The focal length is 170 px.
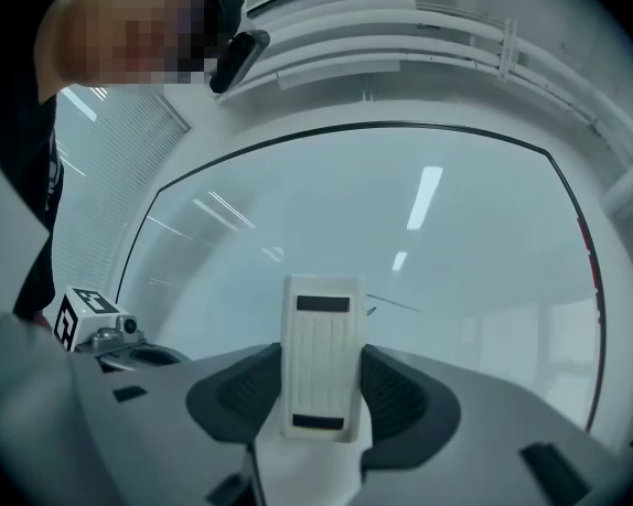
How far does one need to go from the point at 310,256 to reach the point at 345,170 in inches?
5.62

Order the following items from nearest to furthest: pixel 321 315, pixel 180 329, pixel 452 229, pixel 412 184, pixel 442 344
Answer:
1. pixel 321 315
2. pixel 442 344
3. pixel 452 229
4. pixel 412 184
5. pixel 180 329

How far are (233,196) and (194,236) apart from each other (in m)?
0.11

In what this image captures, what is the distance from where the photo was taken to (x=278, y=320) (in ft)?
0.59

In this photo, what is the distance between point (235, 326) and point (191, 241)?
21.7 cm

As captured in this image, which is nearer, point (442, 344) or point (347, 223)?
point (442, 344)

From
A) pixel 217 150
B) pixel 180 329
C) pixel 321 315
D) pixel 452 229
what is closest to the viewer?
pixel 321 315

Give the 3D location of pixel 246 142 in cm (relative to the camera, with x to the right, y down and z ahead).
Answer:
(-51.5, -81.8, 106.8)

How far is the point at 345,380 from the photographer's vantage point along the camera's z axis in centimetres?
8.0

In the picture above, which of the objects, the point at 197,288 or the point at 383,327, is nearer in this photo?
the point at 383,327

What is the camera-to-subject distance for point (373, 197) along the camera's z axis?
20.3 centimetres

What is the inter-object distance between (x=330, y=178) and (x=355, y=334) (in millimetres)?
219

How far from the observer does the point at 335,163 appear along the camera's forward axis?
0.813ft

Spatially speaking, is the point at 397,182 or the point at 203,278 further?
the point at 203,278

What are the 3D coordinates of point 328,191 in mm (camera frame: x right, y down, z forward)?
(16, -88, 229)

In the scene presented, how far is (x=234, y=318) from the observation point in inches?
7.85

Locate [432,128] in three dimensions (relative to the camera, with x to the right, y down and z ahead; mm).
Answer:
(204, -226, 223)

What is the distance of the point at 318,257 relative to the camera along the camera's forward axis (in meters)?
0.20

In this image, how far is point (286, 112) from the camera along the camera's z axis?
42.97 inches

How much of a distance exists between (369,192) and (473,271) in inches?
6.07

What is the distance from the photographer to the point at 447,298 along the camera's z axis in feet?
0.44

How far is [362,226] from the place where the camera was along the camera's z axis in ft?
0.63

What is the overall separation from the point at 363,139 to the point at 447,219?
195 mm
